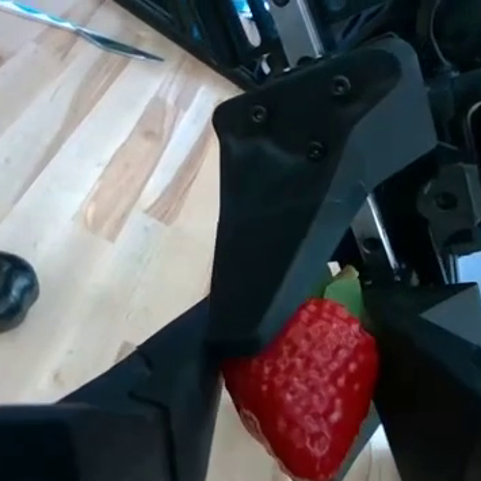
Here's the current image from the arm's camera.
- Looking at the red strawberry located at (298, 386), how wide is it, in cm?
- 2.9 cm.
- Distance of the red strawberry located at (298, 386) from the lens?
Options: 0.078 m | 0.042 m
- 0.078 m
